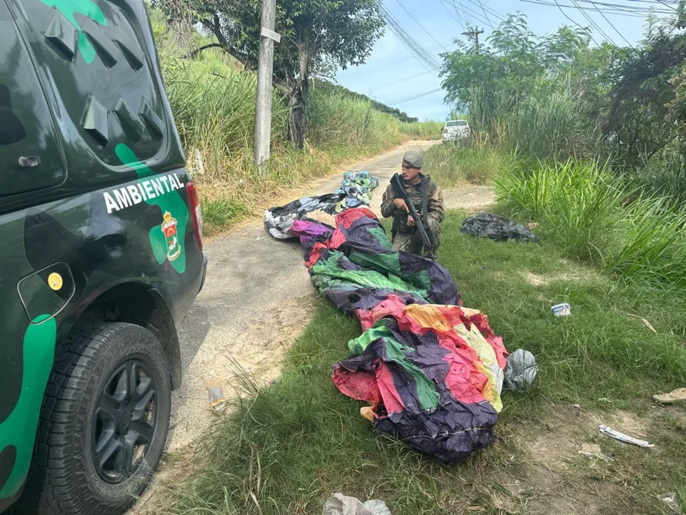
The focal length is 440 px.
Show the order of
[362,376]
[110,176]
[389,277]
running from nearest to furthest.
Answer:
[110,176], [362,376], [389,277]

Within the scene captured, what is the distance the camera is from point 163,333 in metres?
2.20

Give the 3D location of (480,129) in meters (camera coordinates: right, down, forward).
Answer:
(3.79, -3.52, 12.26)

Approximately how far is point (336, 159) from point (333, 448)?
37.0ft

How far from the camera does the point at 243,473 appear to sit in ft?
6.73

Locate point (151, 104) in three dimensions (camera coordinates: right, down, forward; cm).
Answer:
(-96, -76, 221)

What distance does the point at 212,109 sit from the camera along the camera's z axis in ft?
25.6

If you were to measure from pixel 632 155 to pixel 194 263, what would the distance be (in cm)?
910

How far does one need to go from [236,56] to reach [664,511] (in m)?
11.3

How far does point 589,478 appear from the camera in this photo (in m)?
2.16

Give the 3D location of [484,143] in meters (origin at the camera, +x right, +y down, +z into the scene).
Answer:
(3.80, -3.07, 11.98)

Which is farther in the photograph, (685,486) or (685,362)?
(685,362)

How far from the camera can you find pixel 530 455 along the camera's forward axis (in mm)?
2297

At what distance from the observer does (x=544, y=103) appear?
10430mm

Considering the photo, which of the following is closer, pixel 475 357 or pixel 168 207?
pixel 168 207

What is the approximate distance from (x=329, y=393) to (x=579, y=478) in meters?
1.35

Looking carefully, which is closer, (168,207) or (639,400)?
(168,207)

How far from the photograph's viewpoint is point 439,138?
98.5ft

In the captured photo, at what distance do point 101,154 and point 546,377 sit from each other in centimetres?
286

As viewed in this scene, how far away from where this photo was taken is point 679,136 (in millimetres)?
6551

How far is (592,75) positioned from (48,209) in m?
12.4

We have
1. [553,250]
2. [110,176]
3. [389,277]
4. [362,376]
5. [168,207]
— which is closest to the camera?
[110,176]

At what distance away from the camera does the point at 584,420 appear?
2.62m
